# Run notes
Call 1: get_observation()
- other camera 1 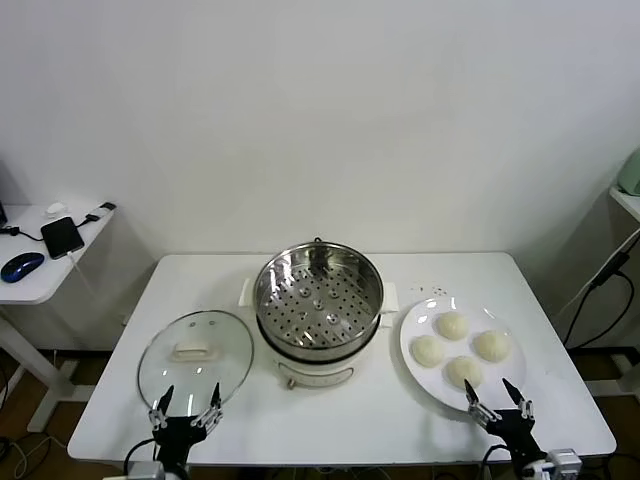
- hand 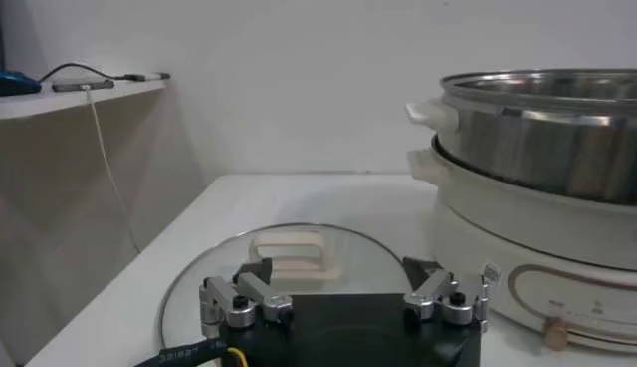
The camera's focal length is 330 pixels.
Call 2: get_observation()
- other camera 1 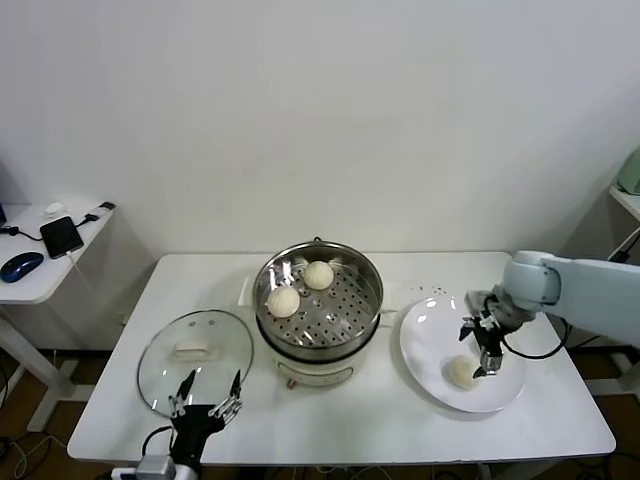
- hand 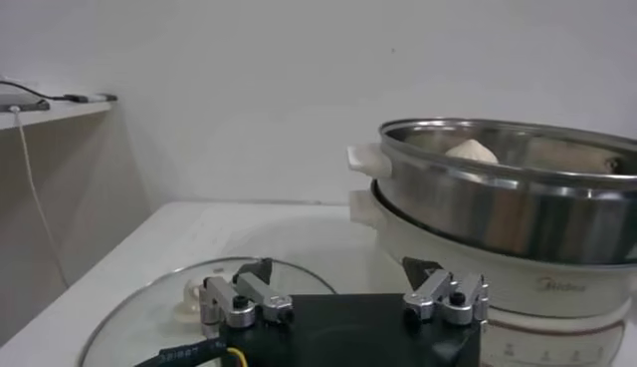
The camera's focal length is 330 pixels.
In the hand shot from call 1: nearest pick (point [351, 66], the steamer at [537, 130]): The steamer at [537, 130].
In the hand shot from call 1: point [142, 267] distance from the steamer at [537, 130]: 47.4 cm.
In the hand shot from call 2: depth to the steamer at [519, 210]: 25.3 cm.
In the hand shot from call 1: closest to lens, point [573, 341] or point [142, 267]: Point [573, 341].
